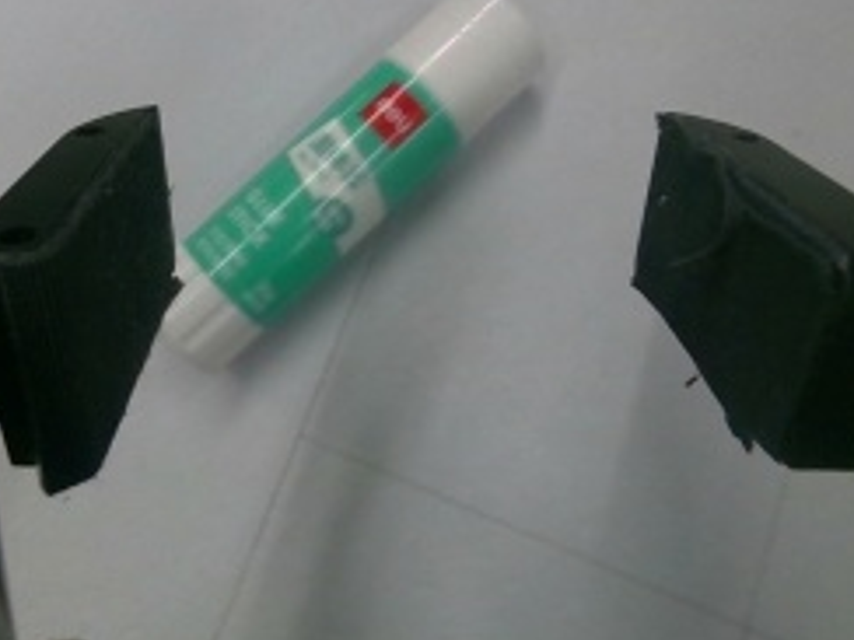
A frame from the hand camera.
1. How long is the glue stick? [cm] Round it. Spell it out.
Ten centimetres.
2. Exceeds 0.9 centimetres in width: the glue stick? Yes or no?
Yes.
3. Tell me the distance from the camera to the glue stick. [cm] Round it. Spell it out.
Fifteen centimetres.
